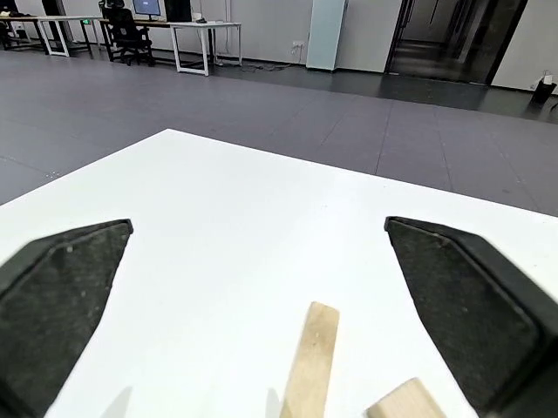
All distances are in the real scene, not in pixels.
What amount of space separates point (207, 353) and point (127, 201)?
0.795ft

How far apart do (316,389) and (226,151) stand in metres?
0.402

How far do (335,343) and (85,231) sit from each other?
195mm

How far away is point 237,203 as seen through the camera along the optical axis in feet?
1.179

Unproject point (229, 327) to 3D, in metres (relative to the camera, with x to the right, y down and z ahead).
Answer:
(-0.035, 0.092, 0.217)

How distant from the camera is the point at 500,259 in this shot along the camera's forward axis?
2.37 inches

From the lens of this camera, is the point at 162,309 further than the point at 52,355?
Yes

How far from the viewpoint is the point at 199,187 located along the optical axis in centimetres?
38.8

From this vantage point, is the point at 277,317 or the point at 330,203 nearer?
the point at 277,317

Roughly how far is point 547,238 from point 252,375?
0.390 m

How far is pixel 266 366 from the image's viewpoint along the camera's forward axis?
0.194m

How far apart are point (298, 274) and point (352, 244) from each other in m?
0.081

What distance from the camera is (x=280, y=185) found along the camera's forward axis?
0.399m

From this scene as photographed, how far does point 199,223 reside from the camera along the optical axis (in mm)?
324

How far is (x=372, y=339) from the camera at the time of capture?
214 millimetres

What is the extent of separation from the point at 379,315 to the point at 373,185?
22.7 centimetres

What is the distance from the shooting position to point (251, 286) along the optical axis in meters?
0.251

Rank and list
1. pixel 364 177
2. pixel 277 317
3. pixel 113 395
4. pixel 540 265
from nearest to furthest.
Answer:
pixel 113 395, pixel 277 317, pixel 540 265, pixel 364 177

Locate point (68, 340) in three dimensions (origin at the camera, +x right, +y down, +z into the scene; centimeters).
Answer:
(-5.2, 3.2, 6.7)

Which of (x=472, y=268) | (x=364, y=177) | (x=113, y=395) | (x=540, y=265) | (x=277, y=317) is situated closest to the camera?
(x=472, y=268)

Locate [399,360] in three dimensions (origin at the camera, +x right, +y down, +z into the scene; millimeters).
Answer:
(97, 110, 201)

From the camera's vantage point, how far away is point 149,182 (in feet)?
1.286

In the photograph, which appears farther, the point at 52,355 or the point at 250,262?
the point at 250,262
